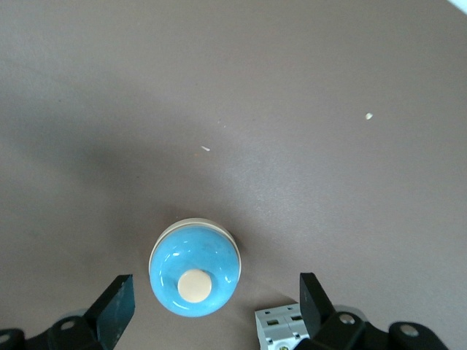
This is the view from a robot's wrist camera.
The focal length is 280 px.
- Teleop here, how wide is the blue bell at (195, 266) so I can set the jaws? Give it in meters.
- 0.060 meters
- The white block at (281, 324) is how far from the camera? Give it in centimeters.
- 18.7 centimeters
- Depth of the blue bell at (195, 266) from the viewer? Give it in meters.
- 0.168 meters
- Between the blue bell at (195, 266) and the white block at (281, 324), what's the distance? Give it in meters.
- 0.073 meters
